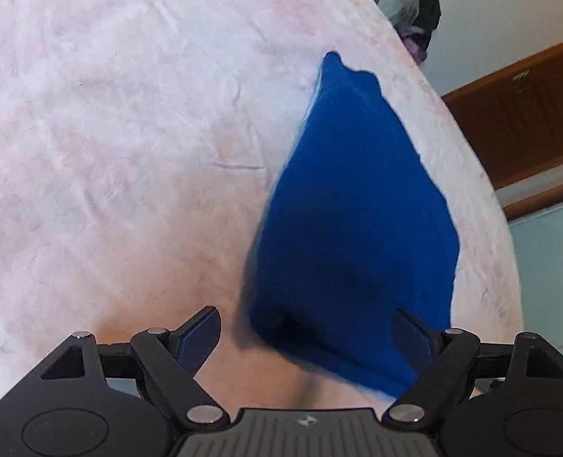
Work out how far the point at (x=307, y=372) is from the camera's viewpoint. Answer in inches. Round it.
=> I'd say 7 in.
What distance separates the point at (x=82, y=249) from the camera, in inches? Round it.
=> Looks like 5 in.
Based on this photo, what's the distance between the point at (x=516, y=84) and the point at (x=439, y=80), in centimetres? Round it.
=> Looks like 58 cm.
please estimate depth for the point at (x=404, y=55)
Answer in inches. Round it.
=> Close to 24 in.
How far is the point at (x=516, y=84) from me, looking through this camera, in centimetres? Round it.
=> Looks like 184 cm.
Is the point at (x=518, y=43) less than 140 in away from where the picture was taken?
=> Yes.
